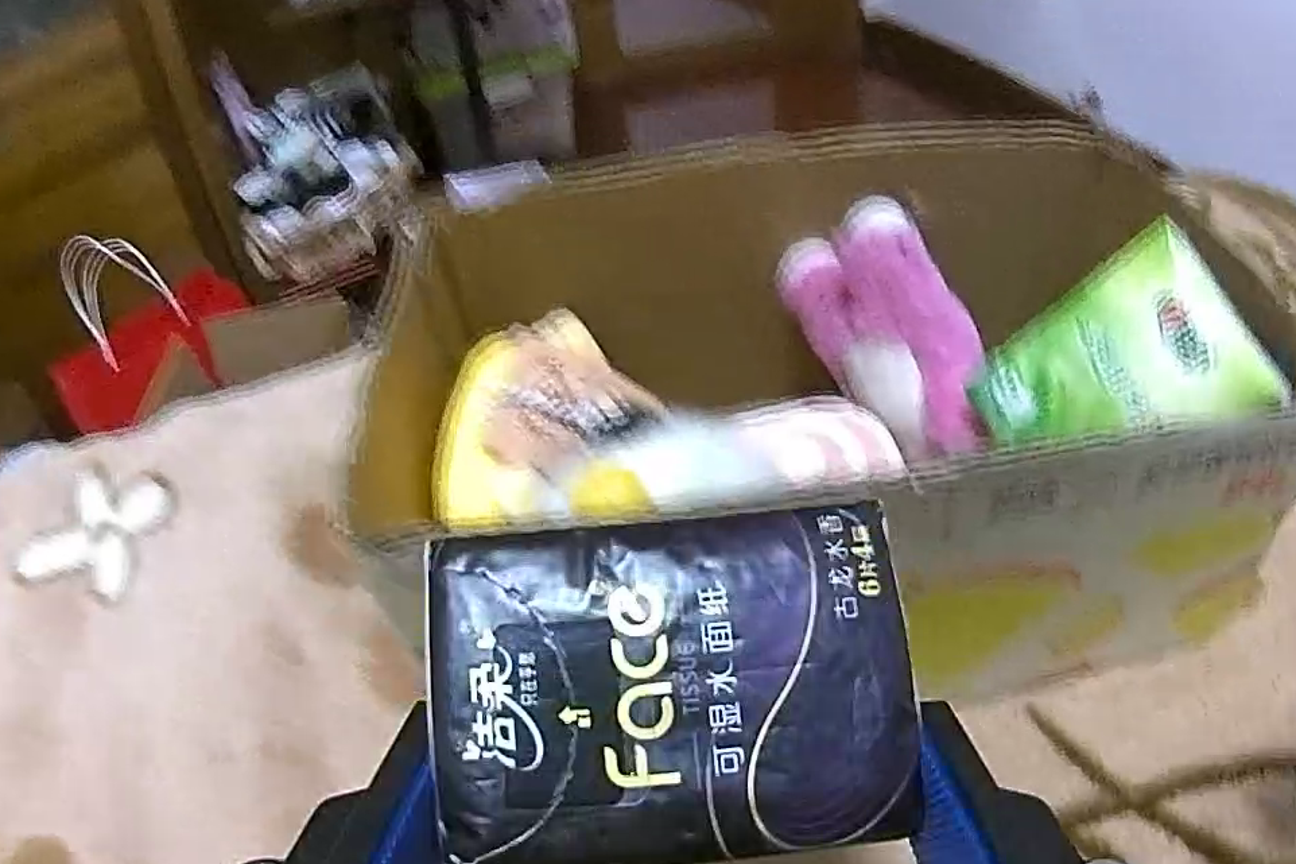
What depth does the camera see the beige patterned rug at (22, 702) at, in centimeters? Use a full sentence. The beige patterned rug at (22, 702) lies at roughly 25.1 cm from the camera.
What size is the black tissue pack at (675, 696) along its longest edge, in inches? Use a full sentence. Judging from the image, the black tissue pack at (675, 696) is about 2.4 in long.
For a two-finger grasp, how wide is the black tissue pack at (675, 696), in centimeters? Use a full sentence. In reality, the black tissue pack at (675, 696) is 4.2 cm wide.
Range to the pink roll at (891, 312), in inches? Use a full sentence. The range from the camera to the pink roll at (891, 312) is 8.9 in.
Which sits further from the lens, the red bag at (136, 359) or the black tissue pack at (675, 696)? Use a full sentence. Of the black tissue pack at (675, 696) and the red bag at (136, 359), the one farther from the camera is the red bag.
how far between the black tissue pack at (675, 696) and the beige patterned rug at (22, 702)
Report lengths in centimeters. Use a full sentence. The distance separating the black tissue pack at (675, 696) and the beige patterned rug at (22, 702) is roughly 31.3 cm.
